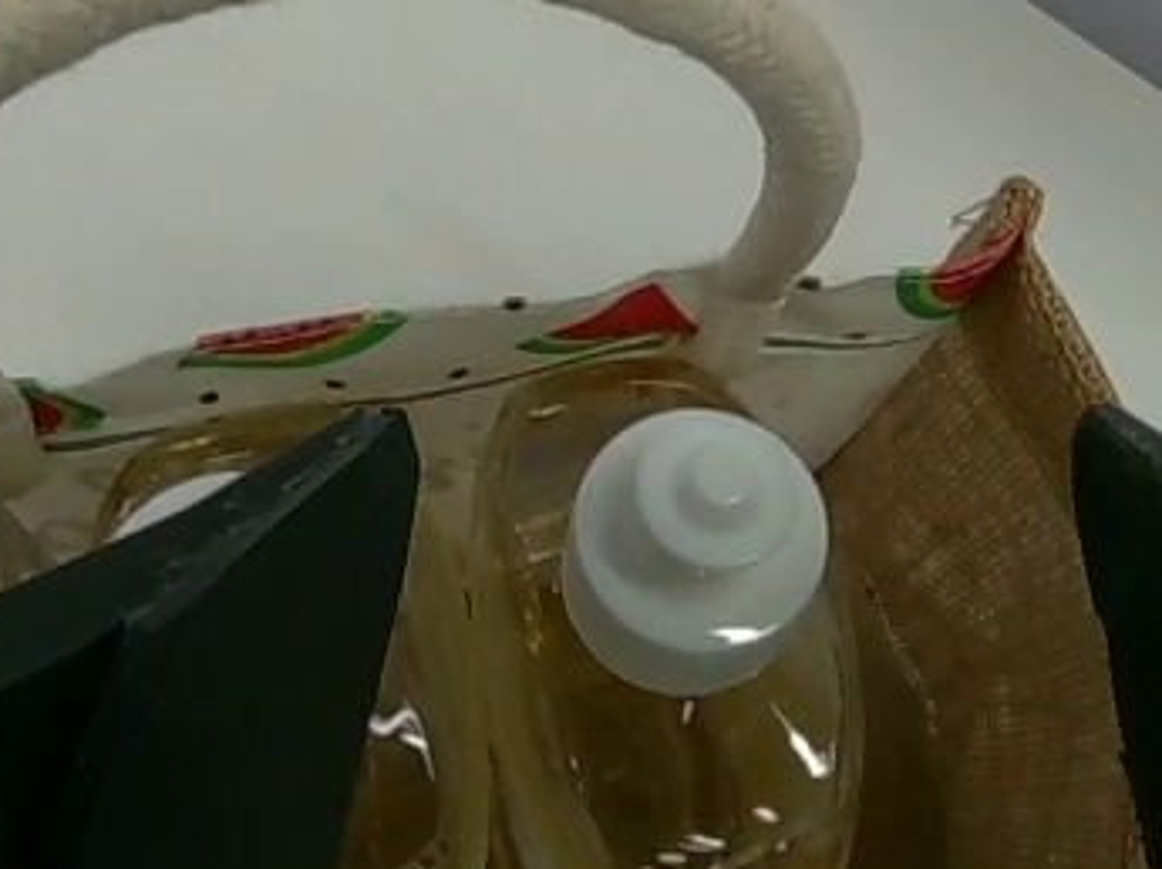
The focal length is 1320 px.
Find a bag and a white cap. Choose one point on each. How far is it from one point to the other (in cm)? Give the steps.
Bag: at (941, 385), depth: about 24.5 cm
White cap: at (698, 530), depth: about 14.3 cm
Gap across the image: about 4.4 cm
Depth gap = 24.5 - 14.3 = 10.2 cm
Distance = sqrt(gap across the image^2 + depth gap^2) = sqrt(4.4^2 + 10.2^2) = 11.1 cm
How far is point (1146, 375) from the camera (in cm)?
38.6
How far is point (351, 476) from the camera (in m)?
0.13
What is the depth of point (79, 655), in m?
0.08
